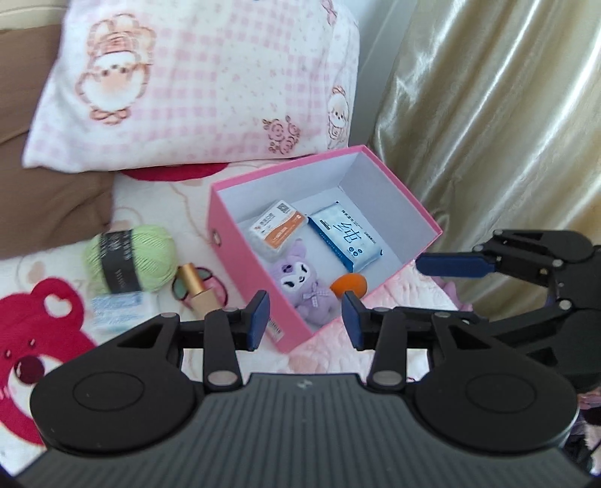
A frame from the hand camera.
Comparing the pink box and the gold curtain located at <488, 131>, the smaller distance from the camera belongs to the pink box.
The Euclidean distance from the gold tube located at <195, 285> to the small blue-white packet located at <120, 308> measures 4.0 inches.
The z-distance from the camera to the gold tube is 13.0 inches.
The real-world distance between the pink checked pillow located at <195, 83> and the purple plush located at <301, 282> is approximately 12.7 inches.
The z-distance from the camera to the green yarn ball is 10.3 inches.
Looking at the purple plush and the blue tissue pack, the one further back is the blue tissue pack.
